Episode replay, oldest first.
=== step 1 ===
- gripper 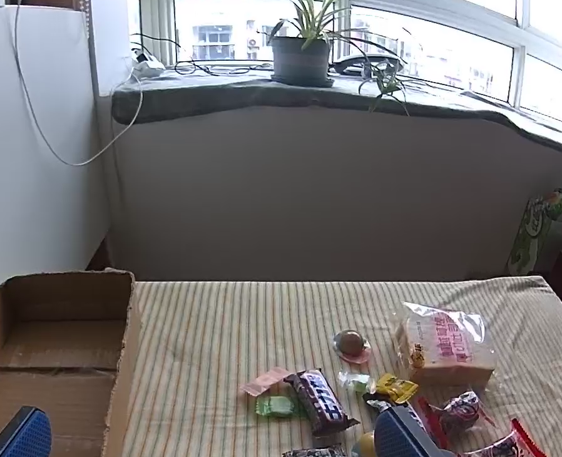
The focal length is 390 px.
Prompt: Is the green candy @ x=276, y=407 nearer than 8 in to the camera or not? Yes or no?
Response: no

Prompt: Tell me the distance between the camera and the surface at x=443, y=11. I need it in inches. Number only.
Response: 53.0

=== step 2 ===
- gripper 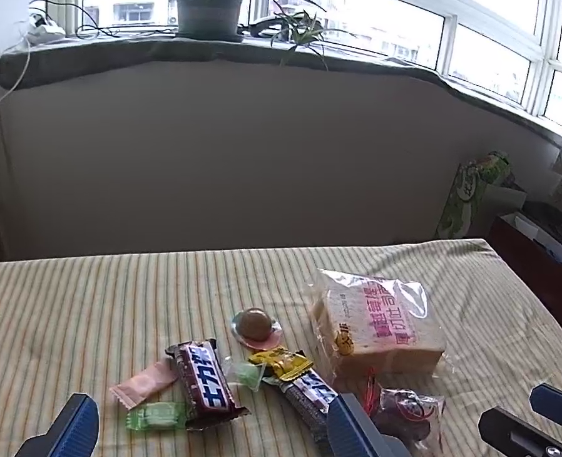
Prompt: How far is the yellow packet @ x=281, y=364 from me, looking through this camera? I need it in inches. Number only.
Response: 10.0

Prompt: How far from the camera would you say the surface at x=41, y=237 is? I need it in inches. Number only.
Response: 28.8

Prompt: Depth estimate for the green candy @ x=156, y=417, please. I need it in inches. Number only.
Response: 8.4

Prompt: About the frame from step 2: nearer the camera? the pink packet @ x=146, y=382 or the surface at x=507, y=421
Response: surface at x=507, y=421

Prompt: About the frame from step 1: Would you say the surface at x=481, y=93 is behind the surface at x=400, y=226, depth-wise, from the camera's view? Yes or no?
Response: yes

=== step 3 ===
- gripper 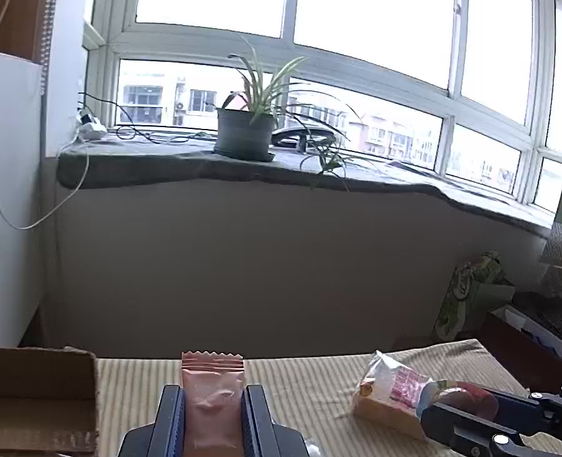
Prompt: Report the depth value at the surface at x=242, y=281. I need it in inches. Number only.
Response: 34.4

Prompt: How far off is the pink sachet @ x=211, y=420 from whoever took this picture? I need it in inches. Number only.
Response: 4.2

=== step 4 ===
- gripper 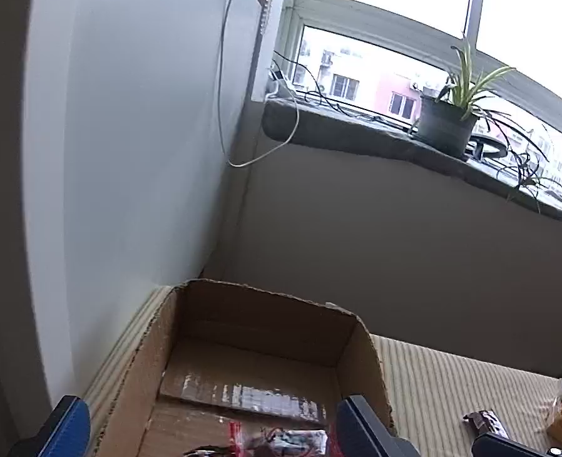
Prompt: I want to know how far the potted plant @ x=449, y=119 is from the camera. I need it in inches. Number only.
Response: 30.8

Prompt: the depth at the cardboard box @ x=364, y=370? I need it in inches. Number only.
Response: 11.3

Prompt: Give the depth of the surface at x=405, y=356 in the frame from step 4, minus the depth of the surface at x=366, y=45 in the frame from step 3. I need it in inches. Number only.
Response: -47.4

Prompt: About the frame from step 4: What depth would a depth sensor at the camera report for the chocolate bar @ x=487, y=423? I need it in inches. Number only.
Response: 11.8

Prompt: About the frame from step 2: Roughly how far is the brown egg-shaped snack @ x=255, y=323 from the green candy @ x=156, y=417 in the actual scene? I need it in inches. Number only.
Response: 4.3

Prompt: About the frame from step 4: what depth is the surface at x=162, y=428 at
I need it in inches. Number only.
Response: 9.2

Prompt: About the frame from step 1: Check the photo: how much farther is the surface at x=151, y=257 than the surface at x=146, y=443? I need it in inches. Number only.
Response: 25.4

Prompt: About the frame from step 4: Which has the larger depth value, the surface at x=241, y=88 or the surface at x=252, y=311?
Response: surface at x=241, y=88

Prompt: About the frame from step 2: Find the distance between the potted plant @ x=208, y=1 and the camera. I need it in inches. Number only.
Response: 26.1

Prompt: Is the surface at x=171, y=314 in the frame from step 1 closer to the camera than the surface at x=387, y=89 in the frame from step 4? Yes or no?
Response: yes

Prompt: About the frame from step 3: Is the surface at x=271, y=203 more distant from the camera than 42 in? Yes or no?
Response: no

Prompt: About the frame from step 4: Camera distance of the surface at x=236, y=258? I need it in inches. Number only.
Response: 33.8

